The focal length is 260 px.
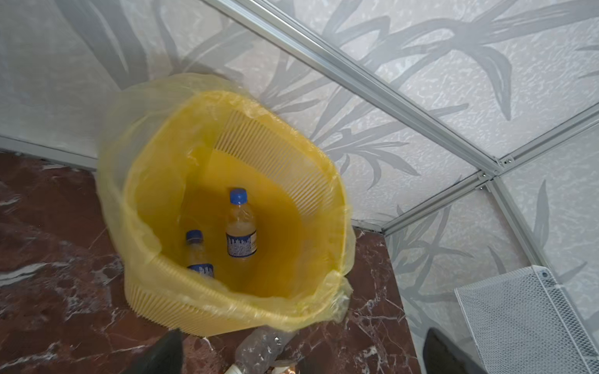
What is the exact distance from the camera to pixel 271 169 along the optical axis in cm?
44.3

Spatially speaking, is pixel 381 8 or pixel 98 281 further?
pixel 98 281

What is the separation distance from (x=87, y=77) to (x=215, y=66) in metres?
0.189

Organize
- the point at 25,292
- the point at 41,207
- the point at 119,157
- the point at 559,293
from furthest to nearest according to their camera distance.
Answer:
the point at 559,293, the point at 41,207, the point at 25,292, the point at 119,157

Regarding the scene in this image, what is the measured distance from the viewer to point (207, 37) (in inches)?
14.85

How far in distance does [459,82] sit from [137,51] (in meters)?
0.539

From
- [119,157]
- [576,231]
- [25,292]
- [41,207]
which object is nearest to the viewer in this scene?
[119,157]

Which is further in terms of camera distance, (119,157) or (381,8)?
(381,8)

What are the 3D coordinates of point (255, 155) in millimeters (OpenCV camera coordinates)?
(-71, -47, 428)

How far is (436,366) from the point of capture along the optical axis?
0.083 meters

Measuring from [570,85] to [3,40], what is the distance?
940 millimetres

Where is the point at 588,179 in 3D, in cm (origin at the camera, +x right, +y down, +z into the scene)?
(64.5, -1.6, 57.2)

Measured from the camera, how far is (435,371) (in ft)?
0.275

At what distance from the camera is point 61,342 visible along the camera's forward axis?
1.190 feet

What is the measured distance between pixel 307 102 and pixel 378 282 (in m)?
0.565

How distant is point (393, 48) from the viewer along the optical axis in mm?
422

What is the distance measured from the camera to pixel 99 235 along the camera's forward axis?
452 mm

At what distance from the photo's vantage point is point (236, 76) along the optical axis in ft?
1.409

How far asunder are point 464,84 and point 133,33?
1.807ft

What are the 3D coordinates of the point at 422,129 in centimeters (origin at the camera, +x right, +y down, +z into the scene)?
(26.2, -11.4, 55.5)

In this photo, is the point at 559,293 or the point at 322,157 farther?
the point at 559,293

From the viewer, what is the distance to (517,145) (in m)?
0.667

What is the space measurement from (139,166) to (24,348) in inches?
13.03
